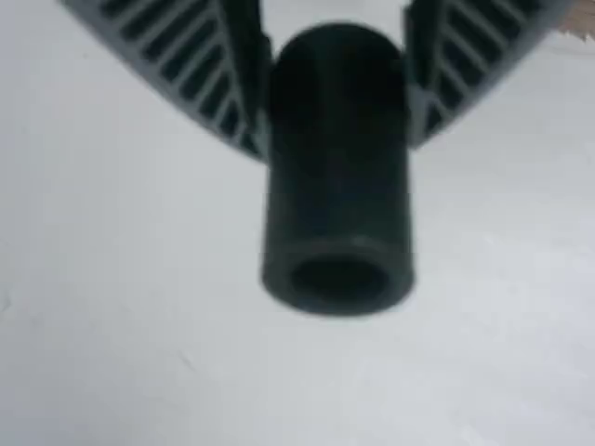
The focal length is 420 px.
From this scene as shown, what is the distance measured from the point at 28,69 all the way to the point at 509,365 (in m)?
0.339

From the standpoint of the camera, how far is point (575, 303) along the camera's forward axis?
249 millimetres

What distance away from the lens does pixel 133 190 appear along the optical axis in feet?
0.832

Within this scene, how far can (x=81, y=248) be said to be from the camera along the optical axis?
256 mm

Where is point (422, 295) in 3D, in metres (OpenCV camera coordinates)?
(0.069, 0.043, 0.251)

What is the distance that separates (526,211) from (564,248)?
0.032m

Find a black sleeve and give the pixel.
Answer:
(339,194)

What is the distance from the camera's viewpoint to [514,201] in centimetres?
24.7

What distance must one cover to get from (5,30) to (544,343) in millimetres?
375

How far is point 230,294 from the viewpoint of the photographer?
10.03 inches

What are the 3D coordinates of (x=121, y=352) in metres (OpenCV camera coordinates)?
(-0.114, 0.080, 0.259)

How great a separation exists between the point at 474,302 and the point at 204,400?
175mm

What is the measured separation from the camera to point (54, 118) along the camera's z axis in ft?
0.829

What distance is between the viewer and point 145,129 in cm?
25.2

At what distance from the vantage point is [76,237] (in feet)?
0.840
